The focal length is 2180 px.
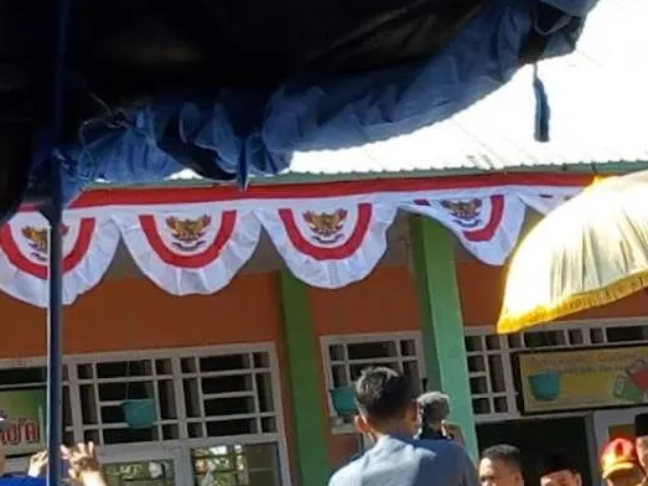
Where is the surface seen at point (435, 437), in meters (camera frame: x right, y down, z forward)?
(0.38, 0.65, 7.36)

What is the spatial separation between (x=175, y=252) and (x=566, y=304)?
305 cm

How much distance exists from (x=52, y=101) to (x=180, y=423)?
944 centimetres

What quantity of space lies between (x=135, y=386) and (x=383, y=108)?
10.0 meters

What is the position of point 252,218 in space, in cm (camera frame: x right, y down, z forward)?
(-41, -14, 1230)

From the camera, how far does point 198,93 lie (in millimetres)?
5327

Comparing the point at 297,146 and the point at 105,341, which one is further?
the point at 105,341

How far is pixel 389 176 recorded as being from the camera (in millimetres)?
12341

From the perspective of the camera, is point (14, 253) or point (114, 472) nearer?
point (14, 253)

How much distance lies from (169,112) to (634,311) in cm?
1086

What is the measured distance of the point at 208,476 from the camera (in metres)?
14.9

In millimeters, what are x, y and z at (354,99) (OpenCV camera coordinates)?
(73, -337, 5124)

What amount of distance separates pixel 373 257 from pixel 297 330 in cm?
265

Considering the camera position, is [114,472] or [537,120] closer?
[537,120]

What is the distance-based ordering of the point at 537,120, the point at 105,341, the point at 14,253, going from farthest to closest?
the point at 105,341 > the point at 14,253 > the point at 537,120

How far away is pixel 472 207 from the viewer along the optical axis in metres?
12.6

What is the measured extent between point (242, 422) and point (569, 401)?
2.42m

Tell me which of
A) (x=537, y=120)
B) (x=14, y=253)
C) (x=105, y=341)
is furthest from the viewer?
(x=105, y=341)

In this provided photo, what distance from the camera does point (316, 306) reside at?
49.9ft

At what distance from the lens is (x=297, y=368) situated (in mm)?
15021

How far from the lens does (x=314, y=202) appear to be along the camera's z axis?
12.3m

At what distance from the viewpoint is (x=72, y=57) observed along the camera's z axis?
546 cm

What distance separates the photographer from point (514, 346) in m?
15.7
